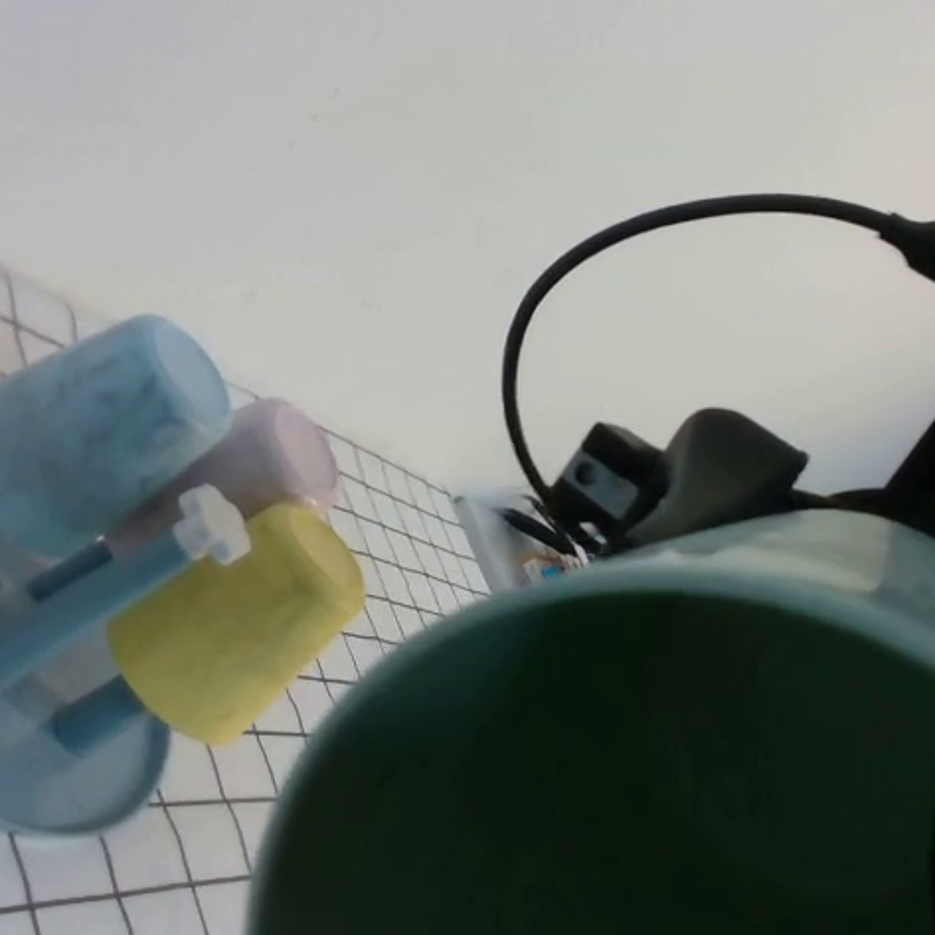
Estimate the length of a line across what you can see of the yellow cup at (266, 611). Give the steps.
Physical size: about 10.1 cm
Edges: (143, 701), (349, 551)
Size in pixels = sqrt((349 - 143)^2 + (701 - 551)^2) = 255 px
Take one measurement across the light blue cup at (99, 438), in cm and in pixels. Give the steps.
Physical size: about 6.6 cm
Edges: (51, 356), (138, 504)
Size in pixels = sqrt((138 - 51)^2 + (504 - 356)^2) = 172 px
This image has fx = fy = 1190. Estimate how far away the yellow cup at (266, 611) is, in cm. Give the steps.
Depth = focal length * physical size / size in pixels = 1190 * 10.1 / 255 = 47.1 cm
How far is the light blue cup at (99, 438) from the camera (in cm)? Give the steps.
Depth = focal length * physical size / size in pixels = 1190 * 6.6 / 172 = 45.7 cm
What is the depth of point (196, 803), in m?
0.586
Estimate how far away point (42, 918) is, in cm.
46.5
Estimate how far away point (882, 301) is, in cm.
116.4
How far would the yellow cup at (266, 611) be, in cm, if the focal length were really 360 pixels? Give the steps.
Depth = focal length * physical size / size in pixels = 360 * 10.1 / 255 = 14.3 cm
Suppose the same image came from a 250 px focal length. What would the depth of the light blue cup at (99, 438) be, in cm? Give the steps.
Depth = focal length * physical size / size in pixels = 250 * 6.6 / 172 = 9.6 cm
